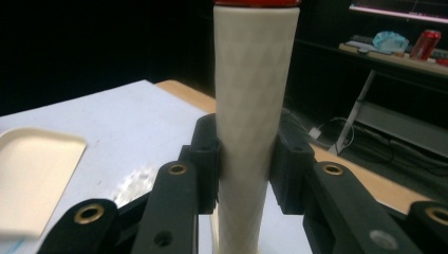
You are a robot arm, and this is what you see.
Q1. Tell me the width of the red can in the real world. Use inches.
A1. Approx. 2.4 inches.

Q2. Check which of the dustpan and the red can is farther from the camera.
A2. The red can.

